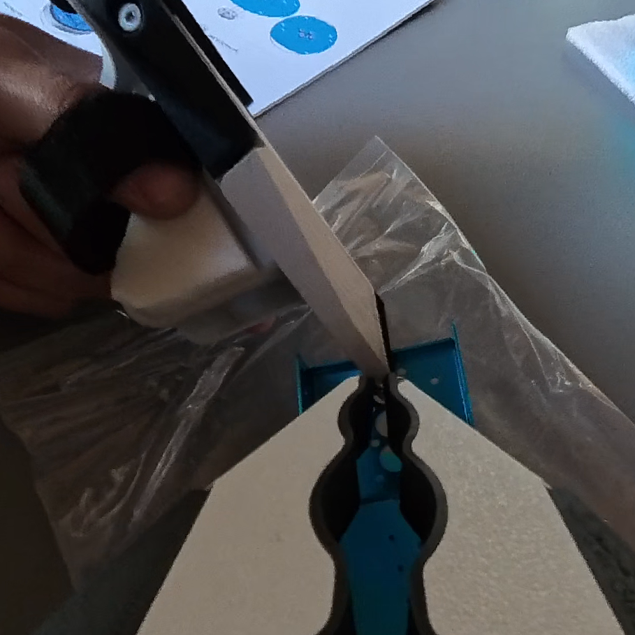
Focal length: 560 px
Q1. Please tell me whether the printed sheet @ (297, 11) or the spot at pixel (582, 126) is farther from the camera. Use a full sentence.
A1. Measured from the camera, the farther of the printed sheet @ (297, 11) and the spot at pixel (582, 126) is the printed sheet @ (297, 11).

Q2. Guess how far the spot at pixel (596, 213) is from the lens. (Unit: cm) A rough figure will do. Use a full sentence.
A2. Relative to the camera, the spot at pixel (596, 213) sits at a depth of 25 centimeters.

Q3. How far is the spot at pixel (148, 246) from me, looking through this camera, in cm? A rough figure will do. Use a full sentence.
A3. The spot at pixel (148, 246) appears at a camera distance of 16 centimeters.

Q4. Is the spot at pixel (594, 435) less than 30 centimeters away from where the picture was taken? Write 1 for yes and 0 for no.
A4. 1

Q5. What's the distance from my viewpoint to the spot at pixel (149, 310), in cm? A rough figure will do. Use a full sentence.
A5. Looking through the camera, the spot at pixel (149, 310) is about 16 centimeters away.

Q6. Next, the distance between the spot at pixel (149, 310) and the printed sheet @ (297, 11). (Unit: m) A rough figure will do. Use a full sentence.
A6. From the spot at pixel (149, 310) to the printed sheet @ (297, 11) it is 0.26 meters.

